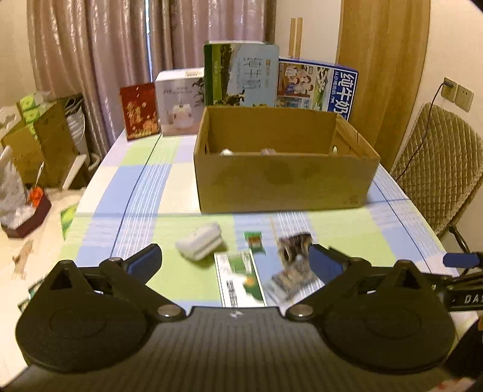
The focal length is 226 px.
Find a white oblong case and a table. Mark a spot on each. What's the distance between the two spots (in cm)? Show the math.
White oblong case: at (201, 245), depth ~ 31.1 cm
Table: at (151, 187), depth ~ 48.0 cm
Difference across the image ~ 16.3 cm
Depth difference = 48.0 - 31.1 = 16.9 cm
Straight-line distance = sqrt(difference across the image**2 + depth difference**2) = sqrt(16.3**2 + 16.9**2) = 23.5 cm
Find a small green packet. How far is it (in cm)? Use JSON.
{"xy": [253, 239], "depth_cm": 36.9}
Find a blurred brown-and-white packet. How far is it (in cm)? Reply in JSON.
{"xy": [294, 265], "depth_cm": 31.8}
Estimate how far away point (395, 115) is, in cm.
82.0
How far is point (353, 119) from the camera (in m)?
0.81
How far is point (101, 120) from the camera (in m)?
1.42
